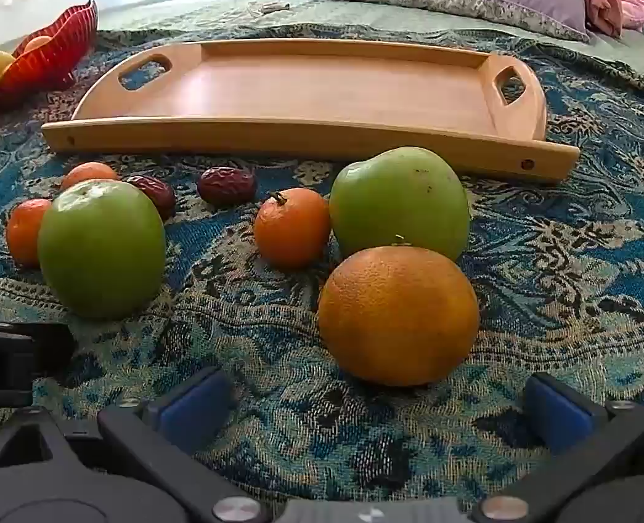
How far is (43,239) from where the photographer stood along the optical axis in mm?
154

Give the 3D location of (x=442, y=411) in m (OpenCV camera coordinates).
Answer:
(0.036, 0.046, 0.132)

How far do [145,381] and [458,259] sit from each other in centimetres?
13.4

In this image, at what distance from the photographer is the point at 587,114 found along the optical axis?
0.326 meters

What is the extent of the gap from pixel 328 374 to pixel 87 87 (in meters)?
0.473

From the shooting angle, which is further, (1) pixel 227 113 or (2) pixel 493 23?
(2) pixel 493 23

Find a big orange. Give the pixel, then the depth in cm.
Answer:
[398, 315], 12.2 cm

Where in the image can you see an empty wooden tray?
[316, 96]

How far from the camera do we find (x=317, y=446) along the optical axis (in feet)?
0.413

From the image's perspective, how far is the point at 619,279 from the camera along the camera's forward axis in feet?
0.568

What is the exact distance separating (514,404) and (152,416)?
106 mm

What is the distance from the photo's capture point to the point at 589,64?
1.527ft

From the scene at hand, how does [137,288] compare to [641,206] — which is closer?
[137,288]

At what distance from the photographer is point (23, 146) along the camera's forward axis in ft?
1.099

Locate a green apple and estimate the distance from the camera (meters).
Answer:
(400, 202), 0.163 meters

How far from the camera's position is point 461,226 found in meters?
0.167

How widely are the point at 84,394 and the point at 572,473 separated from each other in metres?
0.150

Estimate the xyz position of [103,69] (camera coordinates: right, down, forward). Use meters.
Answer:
(-0.298, -0.253, 0.527)

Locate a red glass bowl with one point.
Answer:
[51,46]

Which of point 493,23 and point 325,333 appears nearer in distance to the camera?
point 325,333

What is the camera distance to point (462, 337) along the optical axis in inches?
4.92
